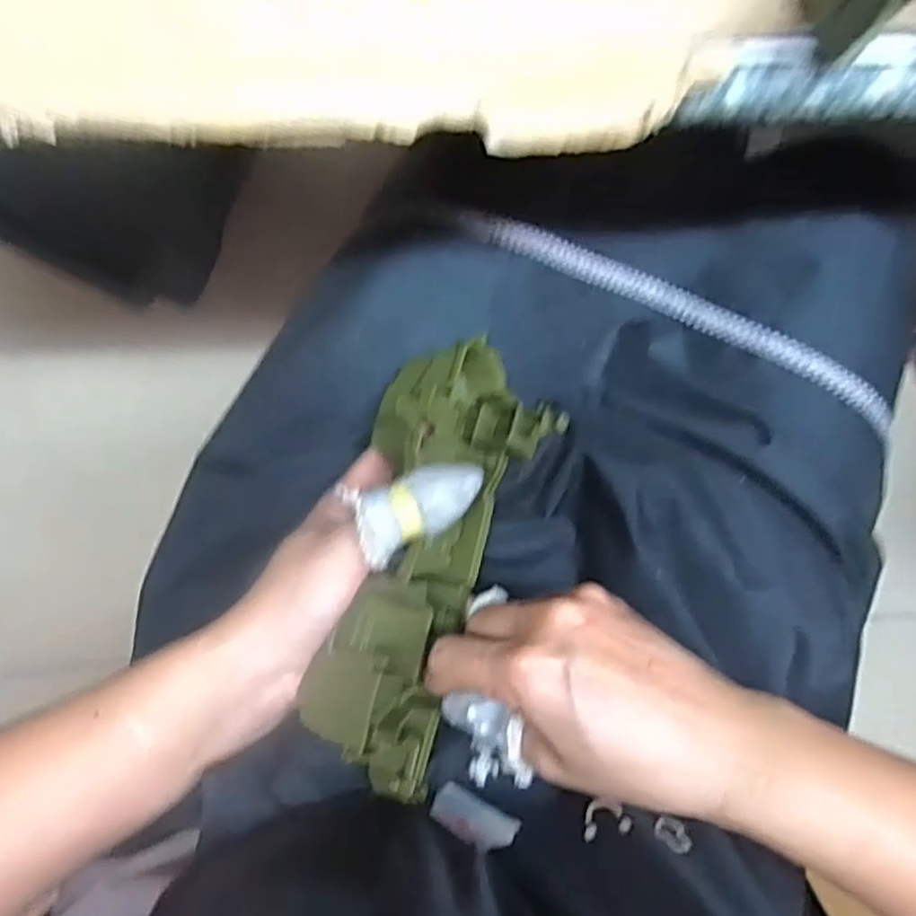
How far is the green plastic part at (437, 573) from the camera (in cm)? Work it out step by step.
Endpoints: (499, 353), (343, 754)
Real size ≈ 18.7 cm
Size in the image = √((499 − 343)² + (754 − 353)²) = 430 px
Focal length ≈ 700 px
Depth = focal length × real size ÷ size in the image = 700 × 18.7 ÷ 430 = 30.4 cm
